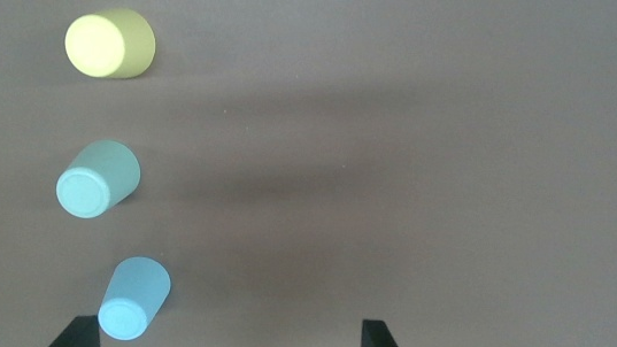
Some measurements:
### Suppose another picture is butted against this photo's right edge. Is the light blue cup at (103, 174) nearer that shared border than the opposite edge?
no

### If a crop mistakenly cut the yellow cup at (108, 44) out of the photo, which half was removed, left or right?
left

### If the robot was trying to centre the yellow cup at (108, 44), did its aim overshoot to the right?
yes

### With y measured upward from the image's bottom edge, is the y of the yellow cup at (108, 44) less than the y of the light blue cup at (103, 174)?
no

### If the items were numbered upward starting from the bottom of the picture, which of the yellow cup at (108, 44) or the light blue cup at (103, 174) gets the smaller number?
the light blue cup

